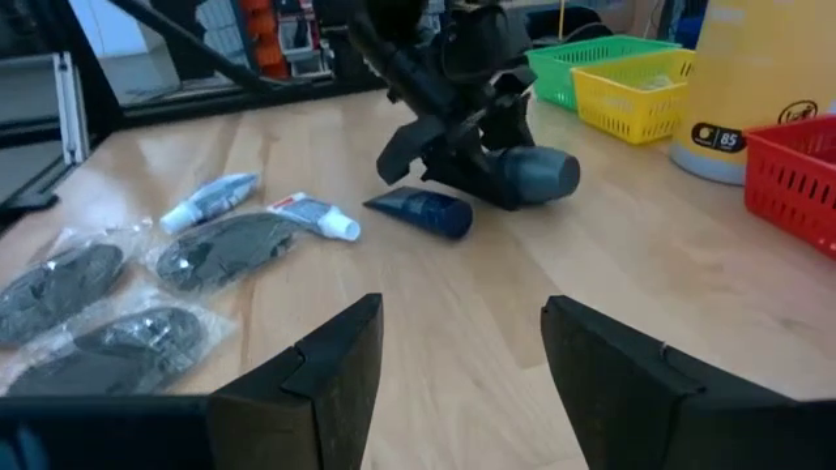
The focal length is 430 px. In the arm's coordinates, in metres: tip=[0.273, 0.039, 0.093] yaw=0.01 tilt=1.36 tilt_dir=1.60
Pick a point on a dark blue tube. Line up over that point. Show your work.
Dark blue tube: at (418, 213)
Spot straight below the gripper: below the picture
Gap right in the picture ≈ -0.022 m
Gap up in the picture ≈ 0.198 m
Picture right, in the arm's axes = (cos(yaw), sin(yaw)) = (cos(0.01), sin(0.01)) = (1.000, 0.010)
Picture up, in the arm's axes = (-sin(yaw), cos(yaw)) = (-0.010, 1.000)
Move = gap right × picture right + gap up × picture up = -0.022 × (1.000, 0.010) + 0.198 × (-0.010, 1.000) = (-0.024, 0.198) m
New position = tip + move = (0.273, 0.039) + (-0.024, 0.198) = (0.249, 0.237) m
Length of the move = √((-0.024)² + 0.198²) = 0.199 m
Lined up to begin with (within 0.02 m)? 0.199 ≥ 0.02, so no
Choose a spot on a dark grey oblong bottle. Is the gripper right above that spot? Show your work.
Dark grey oblong bottle: at (542, 175)
Spot straight below the gripper: below the picture
Gap right in the picture ≈ 0.074 m
Gap up in the picture ≈ 0.216 m
Picture right, in the arm's axes = (cos(yaw), sin(yaw)) = (cos(0.01), sin(0.01)) = (1.000, 0.010)
Picture up, in the arm's axes = (-sin(yaw), cos(yaw)) = (-0.010, 1.000)
Move = gap right × picture right + gap up × picture up = 0.074 × (1.000, 0.010) + 0.216 × (-0.010, 1.000) = (0.072, 0.217) m
New position = tip + move = (0.273, 0.039) + (0.072, 0.217) = (0.345, 0.256) m
Length of the move = √(0.072² + 0.217²) = 0.229 m
Lined up (within 0.02 m)? 0.229 ≥ 0.02, so no
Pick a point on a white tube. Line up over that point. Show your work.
White tube: at (311, 217)
Spot straight below the gripper: below the picture
Gap right in the picture ≈ -0.107 m
Gap up in the picture ≈ 0.208 m
Picture right, in the arm's axes = (cos(yaw), sin(yaw)) = (cos(0.01), sin(0.01)) = (1.000, 0.010)
Picture up, in the arm's axes = (-sin(yaw), cos(yaw)) = (-0.010, 1.000)
Move = gap right × picture right + gap up × picture up = -0.107 × (1.000, 0.010) + 0.208 × (-0.010, 1.000) = (-0.109, 0.207) m
New position = tip + move = (0.273, 0.039) + (-0.109, 0.207) = (0.164, 0.246) m
Length of the move = √((-0.109)² + 0.207²) = 0.234 m
Lined up to begin with (within 0.02 m)? 0.234 ≥ 0.02, so no
